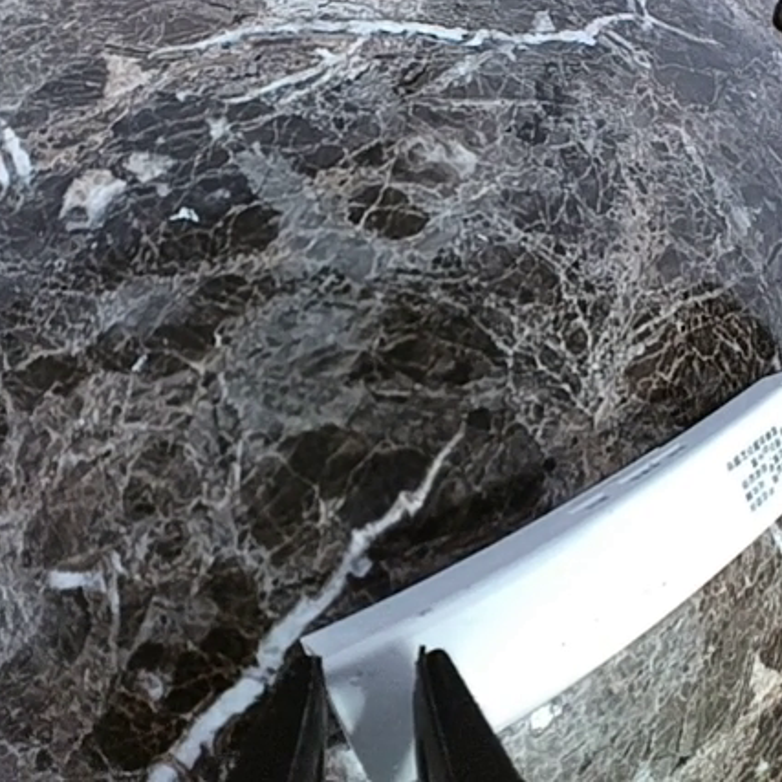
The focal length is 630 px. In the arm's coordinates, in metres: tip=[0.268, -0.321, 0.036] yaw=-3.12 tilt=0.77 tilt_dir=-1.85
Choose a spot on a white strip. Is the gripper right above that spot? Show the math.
White strip: pixel (288, 630)
Going straight down, the gripper lands at: (371, 677)
Offset right in the image ≈ -0.009 m
Offset up in the image ≈ 0.005 m
Image right, in the arm's axes = (cos(yaw), sin(yaw)) = (cos(-3.12), sin(-3.12)) = (-1.000, -0.022)
Image up, in the arm's axes = (-sin(yaw), cos(yaw)) = (0.022, -1.000)
Move = offset right × image right + offset up × image up = -0.009 × (-1.000, -0.022) + 0.005 × (0.022, -1.000) = (0.009, -0.005) m
New position = tip + move = (0.268, -0.321) + (0.009, -0.005) = (0.277, -0.326) m
Length of the move = √(0.009² + (-0.005)²) = 0.010 m
Lined up (within 0.02 m)? 0.010 < 0.02, so yes
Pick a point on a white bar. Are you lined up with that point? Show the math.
White bar: pixel (544, 603)
Going straight down, the gripper lands at: (371, 677)
Offset right in the image ≈ 0.034 m
Offset up in the image ≈ 0.010 m
Image right, in the arm's axes = (cos(yaw), sin(yaw)) = (cos(-3.12), sin(-3.12)) = (-1.000, -0.022)
Image up, in the arm's axes = (-sin(yaw), cos(yaw)) = (0.022, -1.000)
Move = offset right × image right + offset up × image up = 0.034 × (-1.000, -0.022) + 0.010 × (0.022, -1.000) = (-0.034, -0.011) m
New position = tip + move = (0.268, -0.321) + (-0.034, -0.011) = (0.234, -0.332) m
Length of the move = √((-0.034)² + (-0.011)²) = 0.036 m
Lined up (within 0.02 m)? 0.036 ≥ 0.02, so no
